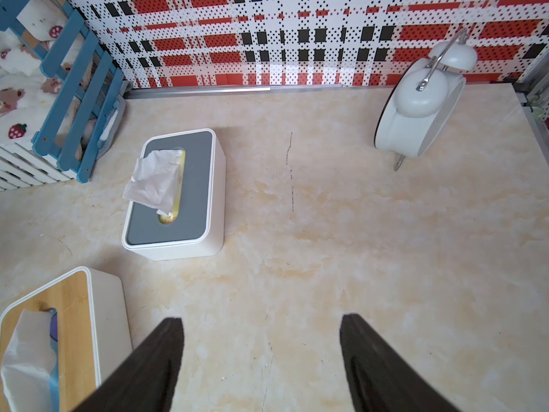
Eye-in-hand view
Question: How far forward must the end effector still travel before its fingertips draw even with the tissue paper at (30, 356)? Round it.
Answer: Roughly 0.08 m

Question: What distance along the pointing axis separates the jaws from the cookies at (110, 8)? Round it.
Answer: Not in frame

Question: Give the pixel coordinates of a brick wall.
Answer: Not in this picture

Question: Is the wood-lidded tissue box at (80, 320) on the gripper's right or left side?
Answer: Left

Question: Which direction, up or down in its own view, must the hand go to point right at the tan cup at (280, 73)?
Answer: No tan cup in this image

